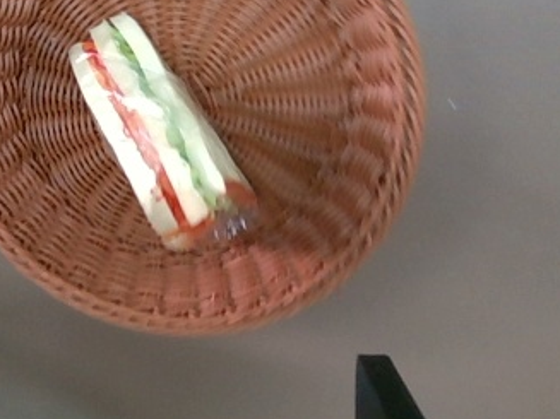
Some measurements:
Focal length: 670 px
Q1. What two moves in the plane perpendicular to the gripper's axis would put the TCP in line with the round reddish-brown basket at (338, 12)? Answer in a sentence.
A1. In the tool frame, pointing the fingers straight at the round reddish-brown basket at (338, 12) calls for a shift of 9.5 cm right and 7.9 cm up.

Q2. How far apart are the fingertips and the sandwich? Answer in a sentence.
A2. From the fingertips, the distance to the sandwich comes to 19.6 cm.

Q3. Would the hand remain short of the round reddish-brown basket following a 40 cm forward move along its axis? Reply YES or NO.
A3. NO.

